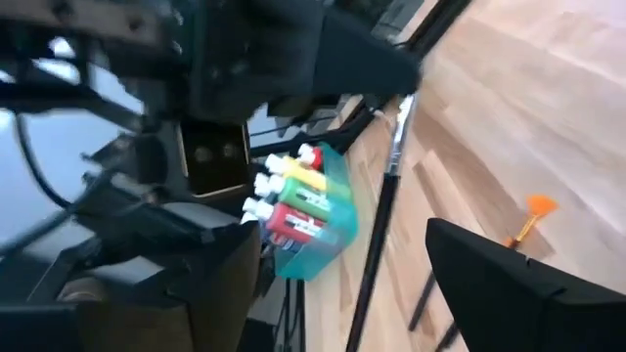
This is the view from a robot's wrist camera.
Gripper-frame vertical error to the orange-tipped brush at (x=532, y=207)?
It's 8.2 cm down.

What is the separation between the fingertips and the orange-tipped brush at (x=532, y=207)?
The orange-tipped brush at (x=532, y=207) is 28.1 cm away.

